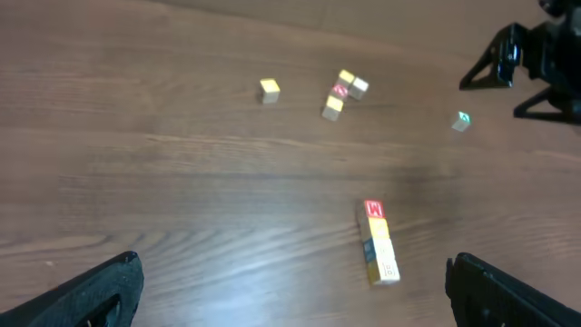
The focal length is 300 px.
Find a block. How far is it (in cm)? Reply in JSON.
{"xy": [270, 90], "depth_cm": 54.3}
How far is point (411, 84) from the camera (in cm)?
74.4
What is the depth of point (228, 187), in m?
0.44
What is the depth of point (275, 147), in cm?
51.0
